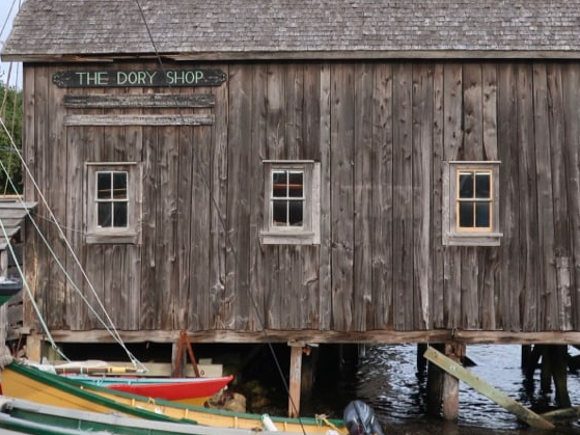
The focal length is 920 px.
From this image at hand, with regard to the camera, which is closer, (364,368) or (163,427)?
(163,427)

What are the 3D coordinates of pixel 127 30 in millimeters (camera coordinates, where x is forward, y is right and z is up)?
(15125, -2650, 3043)

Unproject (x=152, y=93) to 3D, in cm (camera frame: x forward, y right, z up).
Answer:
(1496, -222, 199)

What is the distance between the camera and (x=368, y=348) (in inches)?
1056

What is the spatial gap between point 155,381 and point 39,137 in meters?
4.45

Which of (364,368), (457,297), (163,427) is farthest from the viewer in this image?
(364,368)

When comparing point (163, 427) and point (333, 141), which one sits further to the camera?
point (333, 141)

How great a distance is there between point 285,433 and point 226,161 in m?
5.76

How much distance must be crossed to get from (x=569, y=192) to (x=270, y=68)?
5149 mm

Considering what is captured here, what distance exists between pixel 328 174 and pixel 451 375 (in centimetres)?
390

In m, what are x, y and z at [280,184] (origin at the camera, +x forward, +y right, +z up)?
(14.85, -0.15, 0.53)

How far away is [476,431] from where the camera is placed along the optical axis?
15147 mm

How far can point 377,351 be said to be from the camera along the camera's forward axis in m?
26.3

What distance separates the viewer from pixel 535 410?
58.1 feet

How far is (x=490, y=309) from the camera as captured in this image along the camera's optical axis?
14.5 meters

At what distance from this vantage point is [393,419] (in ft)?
52.7

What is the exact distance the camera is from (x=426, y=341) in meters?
14.7

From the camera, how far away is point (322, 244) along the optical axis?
1466 cm

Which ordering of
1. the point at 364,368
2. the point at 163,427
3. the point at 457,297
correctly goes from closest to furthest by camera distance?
the point at 163,427, the point at 457,297, the point at 364,368

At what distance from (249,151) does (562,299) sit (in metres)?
5.52

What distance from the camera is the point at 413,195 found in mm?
14602

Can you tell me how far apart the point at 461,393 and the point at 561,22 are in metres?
8.02

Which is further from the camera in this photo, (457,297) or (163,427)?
(457,297)
